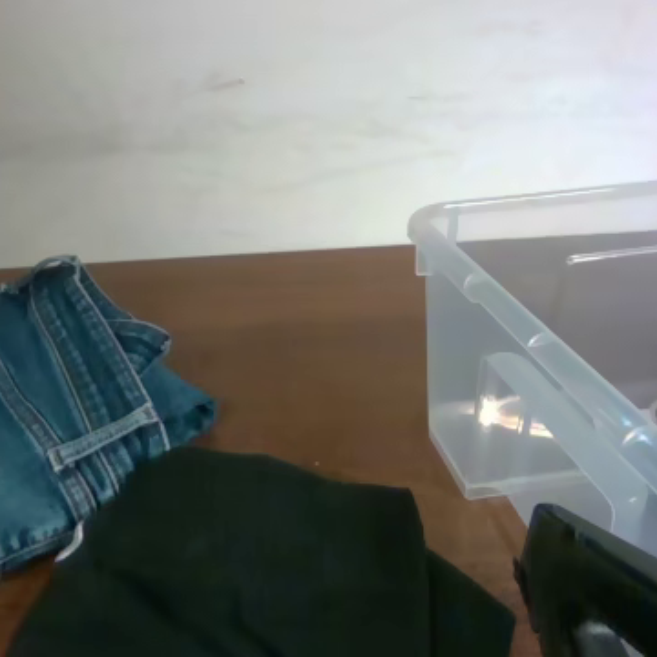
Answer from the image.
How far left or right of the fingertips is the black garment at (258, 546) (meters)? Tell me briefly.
0.008 m right, roughly.
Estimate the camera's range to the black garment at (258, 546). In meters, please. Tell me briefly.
0.257 m.
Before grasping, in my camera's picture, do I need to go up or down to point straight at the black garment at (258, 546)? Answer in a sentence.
It's down.
